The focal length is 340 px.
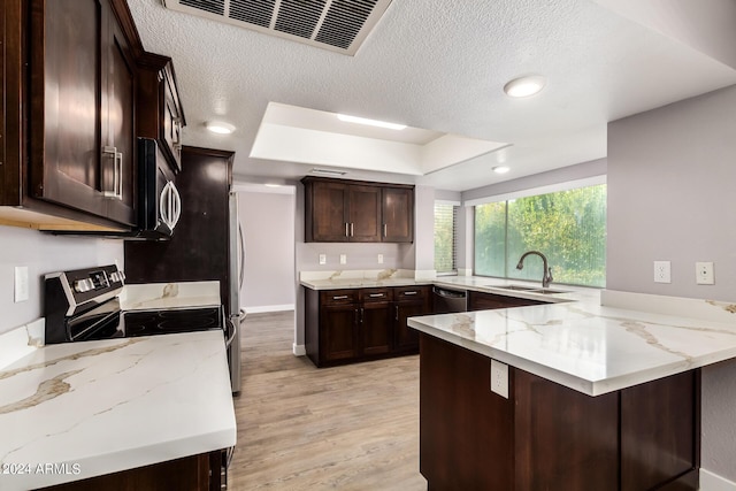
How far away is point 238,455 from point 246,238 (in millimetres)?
5008

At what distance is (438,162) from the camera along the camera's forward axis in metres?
3.71

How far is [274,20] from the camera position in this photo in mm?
1258

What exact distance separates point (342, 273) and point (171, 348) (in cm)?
303

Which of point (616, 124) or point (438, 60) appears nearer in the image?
point (438, 60)

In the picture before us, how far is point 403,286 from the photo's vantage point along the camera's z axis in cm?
405

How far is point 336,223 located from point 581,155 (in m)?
2.60

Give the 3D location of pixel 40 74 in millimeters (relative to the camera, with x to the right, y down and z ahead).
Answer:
(-671, -351, 696)

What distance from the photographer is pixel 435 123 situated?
92.7 inches

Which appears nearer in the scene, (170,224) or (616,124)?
(170,224)

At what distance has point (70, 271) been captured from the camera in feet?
4.98

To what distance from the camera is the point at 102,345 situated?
1.38 m

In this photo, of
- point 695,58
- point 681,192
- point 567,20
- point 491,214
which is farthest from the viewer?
point 491,214

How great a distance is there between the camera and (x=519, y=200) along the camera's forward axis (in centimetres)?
441

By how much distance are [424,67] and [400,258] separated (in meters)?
3.28

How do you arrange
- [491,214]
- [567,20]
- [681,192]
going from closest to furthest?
[567,20] < [681,192] < [491,214]

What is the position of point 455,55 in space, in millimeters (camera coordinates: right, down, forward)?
(393, -848, 1517)

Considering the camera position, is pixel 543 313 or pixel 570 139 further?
pixel 570 139

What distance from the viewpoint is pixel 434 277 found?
4.55 metres

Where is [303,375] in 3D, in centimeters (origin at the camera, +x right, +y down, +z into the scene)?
(-66, 132, 346)

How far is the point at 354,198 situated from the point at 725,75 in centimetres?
313

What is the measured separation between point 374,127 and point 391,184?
1.09 meters

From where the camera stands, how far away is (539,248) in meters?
4.10
